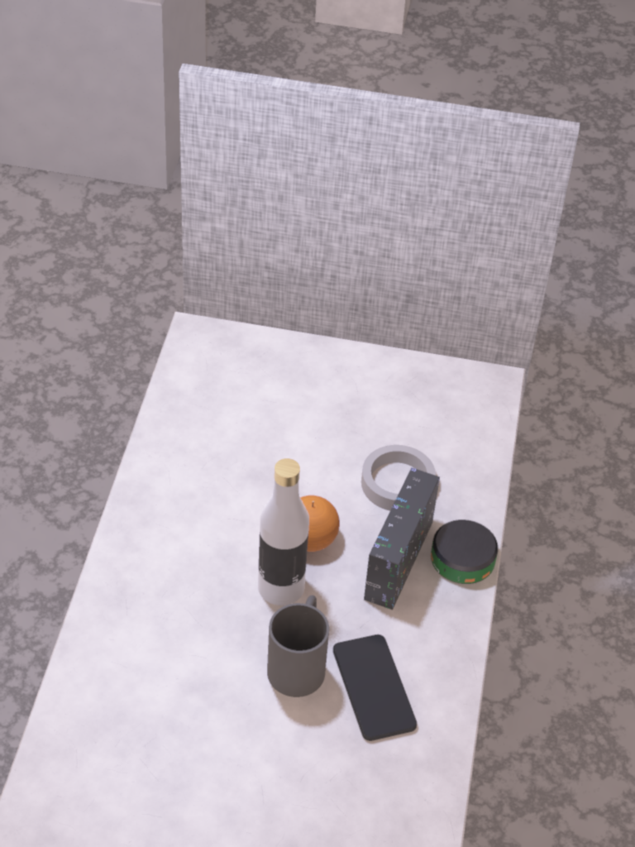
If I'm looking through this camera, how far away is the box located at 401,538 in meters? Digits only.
1.95
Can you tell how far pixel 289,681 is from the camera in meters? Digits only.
1.87
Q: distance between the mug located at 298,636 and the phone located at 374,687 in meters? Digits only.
0.11
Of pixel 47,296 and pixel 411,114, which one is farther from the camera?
pixel 47,296
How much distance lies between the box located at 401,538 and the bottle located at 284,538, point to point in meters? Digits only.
0.16
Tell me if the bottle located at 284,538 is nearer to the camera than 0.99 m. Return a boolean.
False
